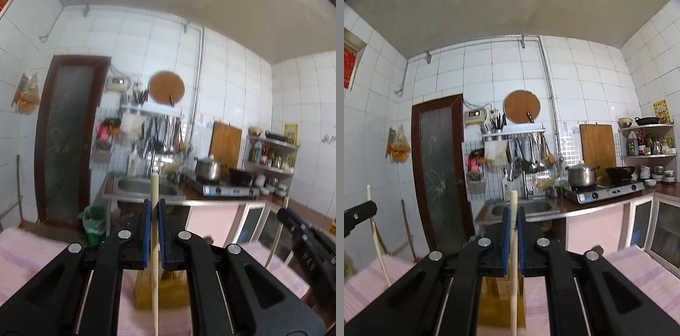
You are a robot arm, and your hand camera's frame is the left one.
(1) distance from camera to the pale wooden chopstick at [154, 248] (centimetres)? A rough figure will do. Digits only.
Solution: 11
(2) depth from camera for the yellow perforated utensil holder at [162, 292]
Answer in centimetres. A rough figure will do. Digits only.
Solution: 25
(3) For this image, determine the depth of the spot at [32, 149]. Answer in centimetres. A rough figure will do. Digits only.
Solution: 117
